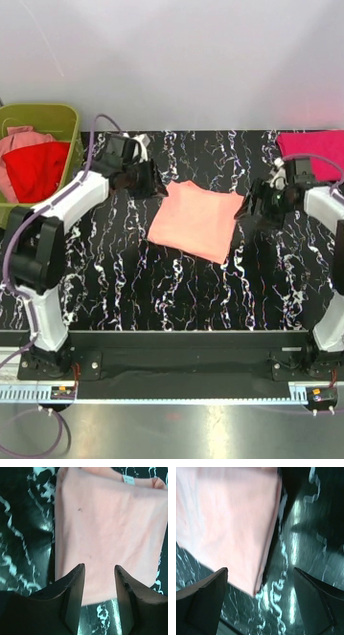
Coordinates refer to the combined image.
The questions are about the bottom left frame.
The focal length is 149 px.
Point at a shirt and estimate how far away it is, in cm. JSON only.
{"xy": [108, 528], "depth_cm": 22.9}
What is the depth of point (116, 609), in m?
0.331
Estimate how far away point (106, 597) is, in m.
0.266
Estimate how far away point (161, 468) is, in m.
0.310
